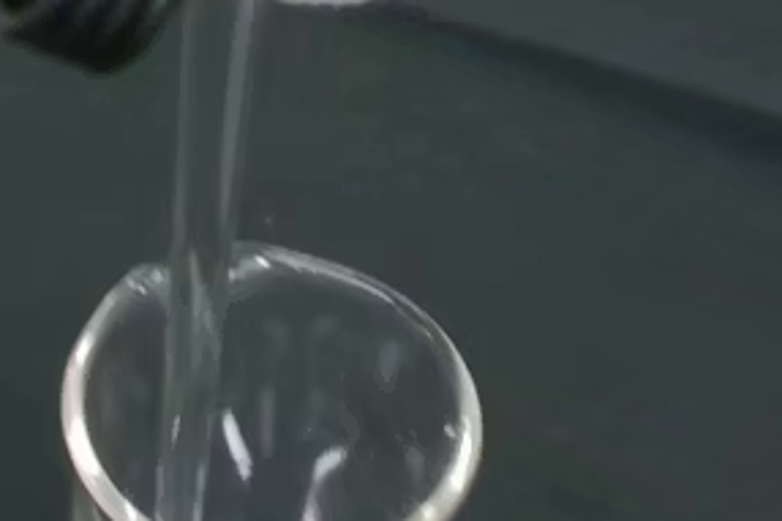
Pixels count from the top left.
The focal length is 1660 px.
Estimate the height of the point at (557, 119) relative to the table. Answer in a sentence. Measured up from the table, the point at (557, 119) is at 0.0 cm.
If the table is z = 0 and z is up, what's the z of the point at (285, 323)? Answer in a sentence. Relative to the table, the height of the point at (285, 323) is 8.6 cm.
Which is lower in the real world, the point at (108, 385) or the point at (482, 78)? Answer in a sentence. Of the point at (108, 385) and the point at (482, 78), the point at (482, 78) is lower.
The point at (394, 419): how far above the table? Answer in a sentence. Measured up from the table, the point at (394, 419) is at 8.1 cm.
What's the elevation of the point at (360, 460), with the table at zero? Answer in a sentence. Measured up from the table, the point at (360, 460) is at 6.7 cm.
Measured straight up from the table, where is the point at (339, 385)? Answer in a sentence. The point at (339, 385) is 7.9 cm above the table.
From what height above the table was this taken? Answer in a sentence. The lens's height over the table is 30.3 cm.
